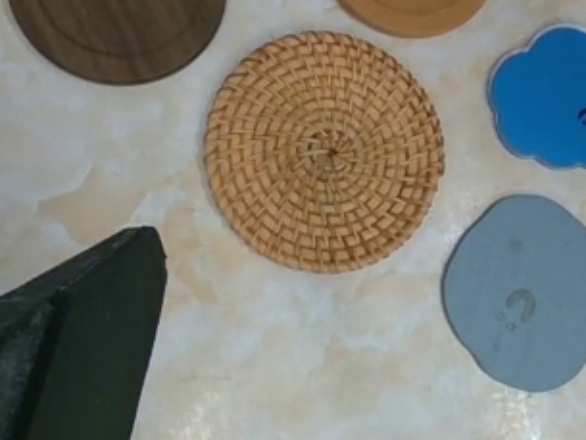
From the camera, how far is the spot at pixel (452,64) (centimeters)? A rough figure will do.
39
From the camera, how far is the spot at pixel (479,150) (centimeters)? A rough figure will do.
39
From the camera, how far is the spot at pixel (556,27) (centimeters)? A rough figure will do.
39
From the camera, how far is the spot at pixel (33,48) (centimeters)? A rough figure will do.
36
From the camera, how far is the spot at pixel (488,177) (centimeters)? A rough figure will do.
39
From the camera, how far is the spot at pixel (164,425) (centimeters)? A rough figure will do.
35
